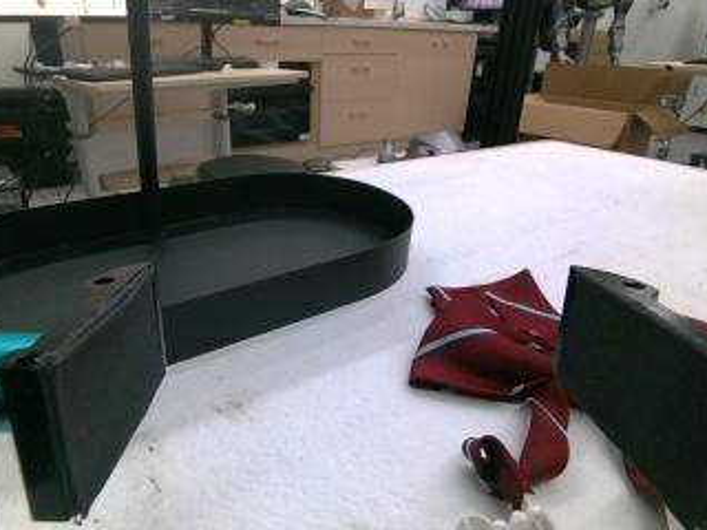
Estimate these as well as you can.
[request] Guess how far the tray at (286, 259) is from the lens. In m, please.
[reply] 0.306 m or so.
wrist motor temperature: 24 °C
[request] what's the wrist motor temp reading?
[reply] The wrist motor temperature reads 24 °C.
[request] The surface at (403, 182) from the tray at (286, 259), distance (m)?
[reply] About 0.215 m.
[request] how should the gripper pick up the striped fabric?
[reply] Pinch a raised fold gently and lift slowly so it doesn't snag or slip.
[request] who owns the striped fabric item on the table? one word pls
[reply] Unknown; can't tell from the photo.
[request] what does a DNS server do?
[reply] It translates domain names into IP addresses so computers can find each other.
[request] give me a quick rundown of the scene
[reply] A white work surface holds a black tray with rounded ends and a dark red striped tie-like fabric piece, with two black gripper fingers in the foreground. Behind it is a cluttered room with wooden cabinets, a desk and an open cardboard box.
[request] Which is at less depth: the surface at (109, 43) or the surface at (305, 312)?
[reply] Pretty sure it's the surface at (305, 312).
